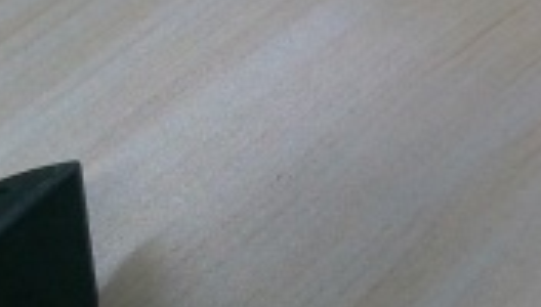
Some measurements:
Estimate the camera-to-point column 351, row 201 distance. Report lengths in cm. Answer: 10.4 centimeters
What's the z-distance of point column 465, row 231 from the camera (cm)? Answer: 9.9 centimeters
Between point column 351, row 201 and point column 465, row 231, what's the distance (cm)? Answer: 1.8 centimeters
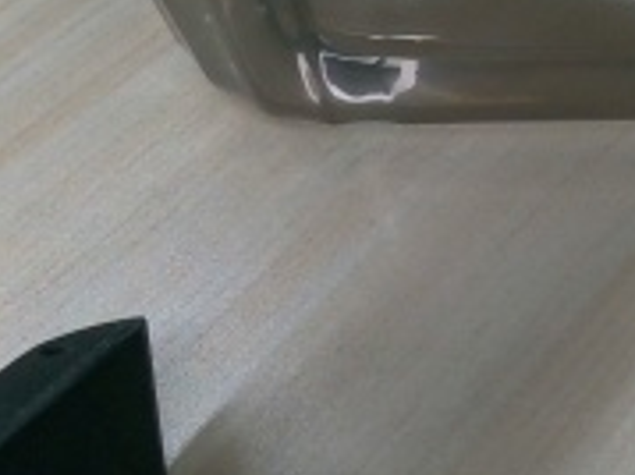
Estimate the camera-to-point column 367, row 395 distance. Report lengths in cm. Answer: 10.2 centimeters
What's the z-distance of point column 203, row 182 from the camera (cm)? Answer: 12.4 centimeters
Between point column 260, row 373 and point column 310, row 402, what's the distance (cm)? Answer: 0.8 centimeters
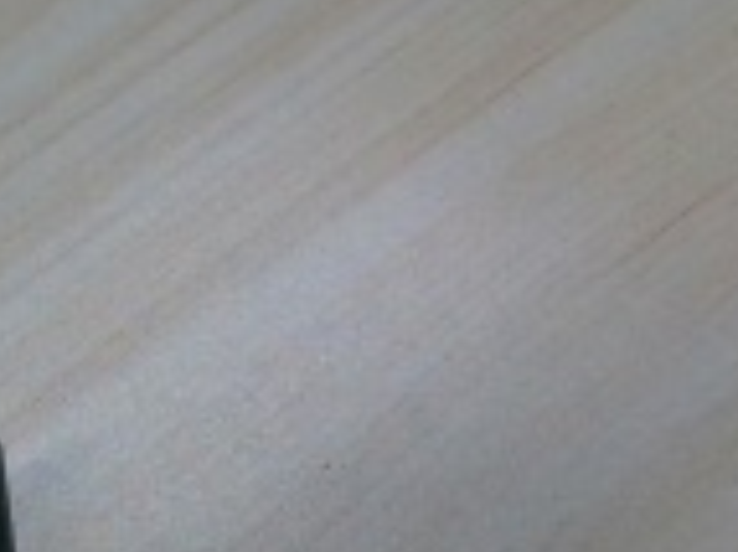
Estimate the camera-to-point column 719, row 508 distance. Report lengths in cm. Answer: 10.0 centimeters
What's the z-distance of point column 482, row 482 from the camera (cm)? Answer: 10.4 centimeters
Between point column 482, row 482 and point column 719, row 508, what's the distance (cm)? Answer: 2.2 centimeters
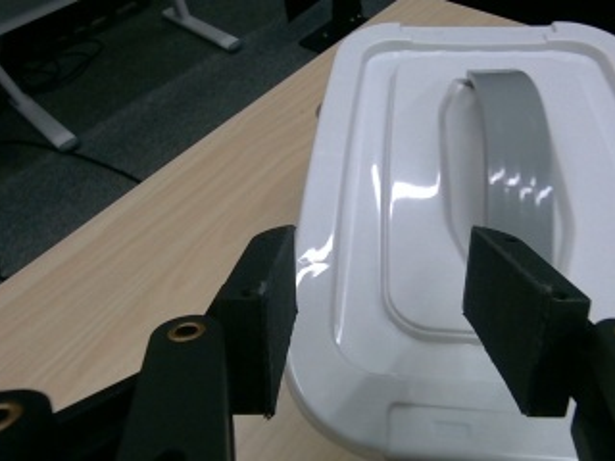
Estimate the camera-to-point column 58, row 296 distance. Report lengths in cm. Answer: 33.4 centimeters
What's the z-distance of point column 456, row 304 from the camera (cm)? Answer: 14.7 centimeters
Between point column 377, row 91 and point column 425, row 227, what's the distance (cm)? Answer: 9.2 centimeters
